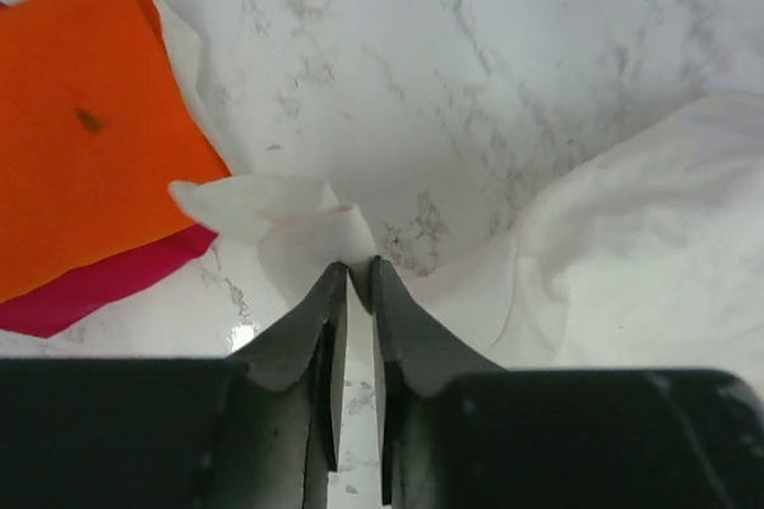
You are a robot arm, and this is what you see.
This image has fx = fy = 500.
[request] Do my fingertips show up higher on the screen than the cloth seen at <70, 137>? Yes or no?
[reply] no
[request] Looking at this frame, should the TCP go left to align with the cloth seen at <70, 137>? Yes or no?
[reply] yes
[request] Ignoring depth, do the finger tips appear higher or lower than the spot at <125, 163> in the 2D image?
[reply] lower
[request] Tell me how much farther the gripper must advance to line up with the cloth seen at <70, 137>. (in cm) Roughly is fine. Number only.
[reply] 18
